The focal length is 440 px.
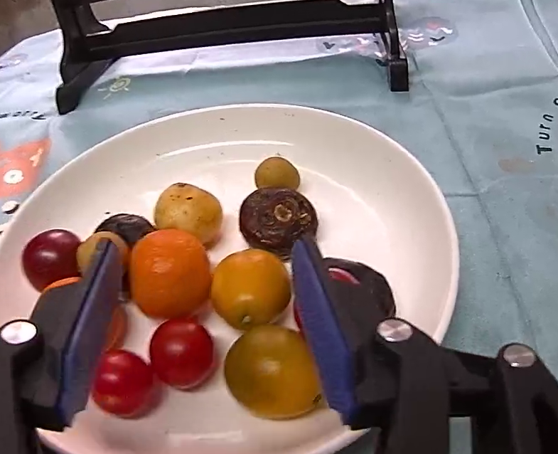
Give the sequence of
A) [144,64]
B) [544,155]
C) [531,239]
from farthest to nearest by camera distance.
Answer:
[144,64], [544,155], [531,239]

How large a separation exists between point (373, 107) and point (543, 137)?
14.6cm

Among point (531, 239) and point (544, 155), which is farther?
point (544, 155)

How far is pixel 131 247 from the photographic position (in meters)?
0.223

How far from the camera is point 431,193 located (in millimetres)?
225

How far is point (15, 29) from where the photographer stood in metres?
1.046

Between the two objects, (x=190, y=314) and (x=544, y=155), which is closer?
(x=190, y=314)

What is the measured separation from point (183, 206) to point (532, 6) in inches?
19.81

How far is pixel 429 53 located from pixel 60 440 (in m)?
0.432

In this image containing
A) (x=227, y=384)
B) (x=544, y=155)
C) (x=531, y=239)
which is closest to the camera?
(x=227, y=384)

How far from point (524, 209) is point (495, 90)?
146 mm

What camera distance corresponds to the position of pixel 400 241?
23.2 centimetres

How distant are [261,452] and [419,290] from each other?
10.2cm

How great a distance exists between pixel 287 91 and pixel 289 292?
23.3 cm

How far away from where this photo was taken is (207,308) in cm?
22.2

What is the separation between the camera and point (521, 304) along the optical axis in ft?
0.640

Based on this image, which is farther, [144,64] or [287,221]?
[144,64]

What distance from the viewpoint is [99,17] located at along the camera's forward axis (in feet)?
3.308

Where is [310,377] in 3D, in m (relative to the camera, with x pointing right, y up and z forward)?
(0.013, -0.058, 0.160)

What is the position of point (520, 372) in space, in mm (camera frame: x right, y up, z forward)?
(49, -31, 76)

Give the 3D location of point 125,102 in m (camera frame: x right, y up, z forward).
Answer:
(-0.148, 0.118, 0.391)

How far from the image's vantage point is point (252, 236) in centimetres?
23.3

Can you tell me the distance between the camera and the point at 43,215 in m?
0.256
